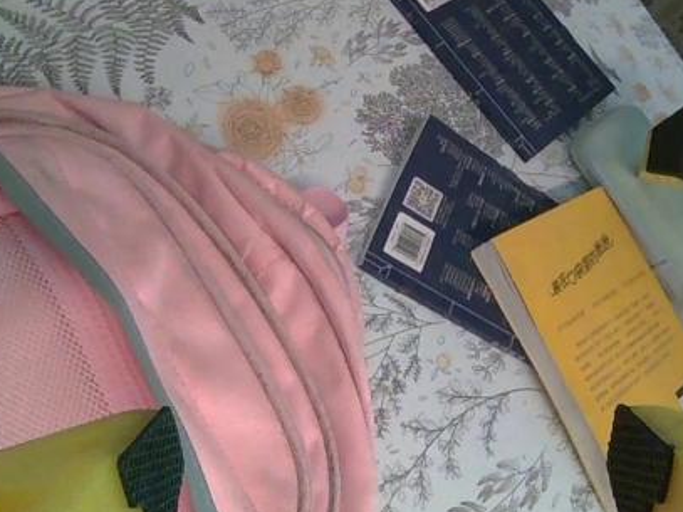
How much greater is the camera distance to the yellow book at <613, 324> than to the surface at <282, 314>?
12.8 centimetres
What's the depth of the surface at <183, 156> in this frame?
33.4 centimetres
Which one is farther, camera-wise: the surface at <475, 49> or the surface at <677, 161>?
the surface at <475, 49>
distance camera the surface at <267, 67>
44.9 centimetres
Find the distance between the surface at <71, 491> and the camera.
7.2 centimetres
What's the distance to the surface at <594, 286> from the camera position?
46.0 centimetres
